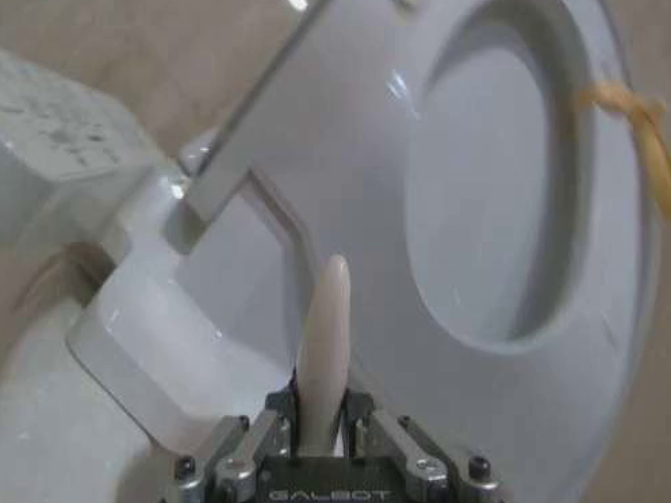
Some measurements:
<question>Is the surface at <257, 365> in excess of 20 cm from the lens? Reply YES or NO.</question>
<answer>YES</answer>
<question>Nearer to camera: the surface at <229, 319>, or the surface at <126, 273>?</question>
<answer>the surface at <126, 273></answer>
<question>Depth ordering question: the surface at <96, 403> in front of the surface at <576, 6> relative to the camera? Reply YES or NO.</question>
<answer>YES</answer>
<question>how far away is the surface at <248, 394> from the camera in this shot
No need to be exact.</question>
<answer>around 34 cm</answer>
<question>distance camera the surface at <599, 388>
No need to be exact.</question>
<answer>around 43 cm</answer>
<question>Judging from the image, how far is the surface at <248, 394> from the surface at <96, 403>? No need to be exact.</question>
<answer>around 11 cm</answer>
